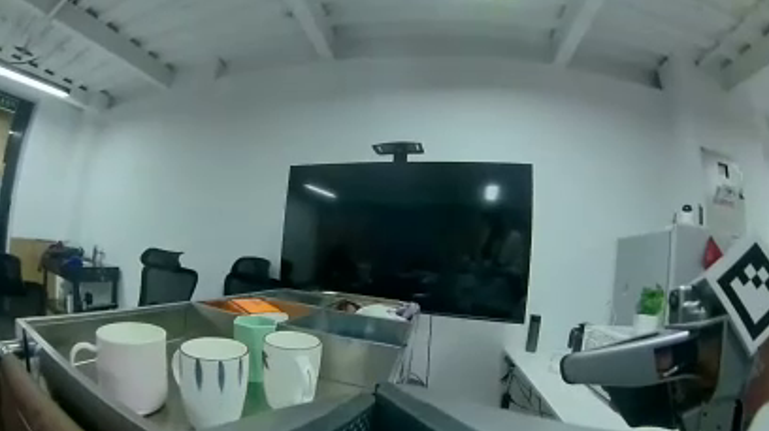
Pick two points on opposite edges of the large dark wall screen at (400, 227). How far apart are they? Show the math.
True size ≈ 121.3 cm
Edges: (285, 210), (530, 247)
Apparent size = sqrt((530 - 285)^2 + (247 - 210)^2) = 248 px
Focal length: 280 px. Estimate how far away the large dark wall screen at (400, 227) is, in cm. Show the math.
Depth = focal length * true size / apparent size = 280 * 121.3 / 248 = 137.0 cm
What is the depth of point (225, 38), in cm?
189.6
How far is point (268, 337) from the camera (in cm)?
35.3
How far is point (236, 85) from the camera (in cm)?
214.1
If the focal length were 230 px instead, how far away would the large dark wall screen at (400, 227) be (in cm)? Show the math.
Depth = focal length * true size / apparent size = 230 * 121.3 / 248 = 112.5 cm
